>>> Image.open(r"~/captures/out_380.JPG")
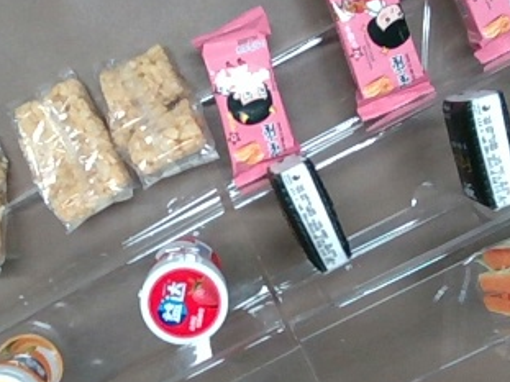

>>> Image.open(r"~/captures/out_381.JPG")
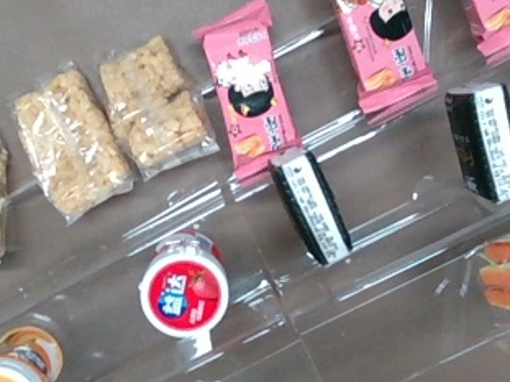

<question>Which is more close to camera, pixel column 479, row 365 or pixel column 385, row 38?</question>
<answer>pixel column 385, row 38</answer>
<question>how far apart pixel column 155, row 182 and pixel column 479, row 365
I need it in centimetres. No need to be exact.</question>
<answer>34 cm</answer>
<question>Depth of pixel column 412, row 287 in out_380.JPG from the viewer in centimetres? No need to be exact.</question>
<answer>45 cm</answer>
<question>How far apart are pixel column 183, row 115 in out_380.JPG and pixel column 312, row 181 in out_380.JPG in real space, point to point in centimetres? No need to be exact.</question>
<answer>14 cm</answer>
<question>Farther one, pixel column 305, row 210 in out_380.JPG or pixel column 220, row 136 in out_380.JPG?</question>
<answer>pixel column 220, row 136 in out_380.JPG</answer>
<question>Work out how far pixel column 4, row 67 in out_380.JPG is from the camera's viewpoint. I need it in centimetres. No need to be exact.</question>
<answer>53 cm</answer>
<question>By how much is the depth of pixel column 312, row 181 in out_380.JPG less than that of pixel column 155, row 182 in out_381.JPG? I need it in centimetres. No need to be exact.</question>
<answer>13 cm</answer>
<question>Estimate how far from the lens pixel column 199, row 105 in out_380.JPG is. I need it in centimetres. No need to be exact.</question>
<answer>51 cm</answer>
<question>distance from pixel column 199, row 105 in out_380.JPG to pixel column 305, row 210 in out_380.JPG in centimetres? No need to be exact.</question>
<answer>15 cm</answer>
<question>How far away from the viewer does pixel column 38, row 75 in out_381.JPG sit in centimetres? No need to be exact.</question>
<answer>53 cm</answer>
